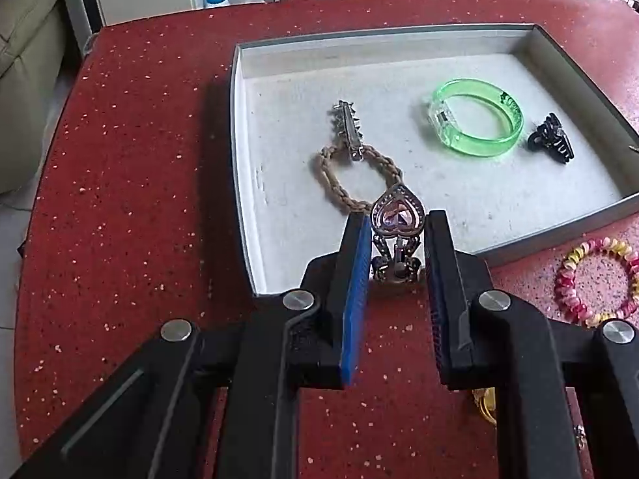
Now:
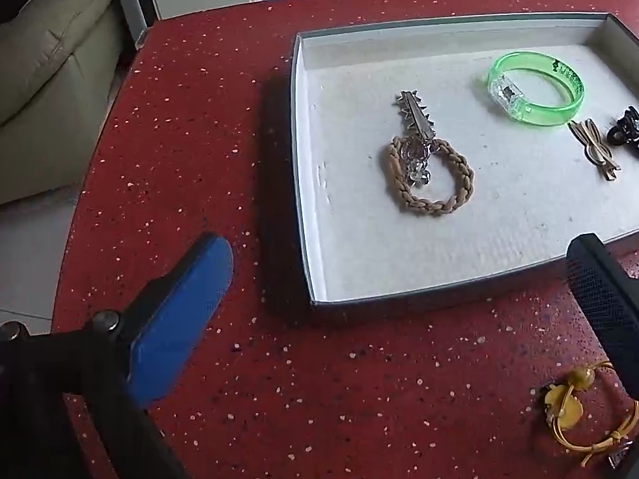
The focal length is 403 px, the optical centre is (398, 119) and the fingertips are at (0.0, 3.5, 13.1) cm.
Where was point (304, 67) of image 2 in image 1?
[243, 76]
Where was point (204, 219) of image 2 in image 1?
[152, 221]
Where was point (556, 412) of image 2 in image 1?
[482, 392]
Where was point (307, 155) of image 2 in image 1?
[246, 160]
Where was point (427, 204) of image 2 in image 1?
[358, 203]
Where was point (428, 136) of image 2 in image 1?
[359, 142]
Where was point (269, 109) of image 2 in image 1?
[210, 116]
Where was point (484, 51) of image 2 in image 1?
[415, 60]
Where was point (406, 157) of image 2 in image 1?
[339, 161]
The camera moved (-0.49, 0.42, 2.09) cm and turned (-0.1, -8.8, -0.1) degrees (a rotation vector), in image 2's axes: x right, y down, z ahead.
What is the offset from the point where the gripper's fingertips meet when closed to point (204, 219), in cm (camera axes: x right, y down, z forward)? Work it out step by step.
Same point in image 1: (152, 221)
Lens distortion: too large to triangulate
Estimated depth ≈ 22.1 cm
Right of the camera ≈ -11.9 cm
Down from the camera ≈ 6.1 cm
Offset = (right, down, depth) - fingertips = (-11.9, 6.1, 22.1) - (0.0, 3.5, 13.1) = (-11.9, 2.6, 9.0) cm
If I closed now, would that point be between the fingertips? no
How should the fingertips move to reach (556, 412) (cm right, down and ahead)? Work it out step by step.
Same point in image 1: (482, 392)
Lens distortion: too large to triangulate
Estimated depth ≈ 13.7 cm
Right of the camera ≈ 7.2 cm
Down from the camera ≈ 13.3 cm
Offset = (right, down, depth) - fingertips = (7.2, 13.3, 13.7) - (0.0, 3.5, 13.1) = (7.2, 9.8, 0.6) cm
If I closed now, would that point be between the fingertips? no
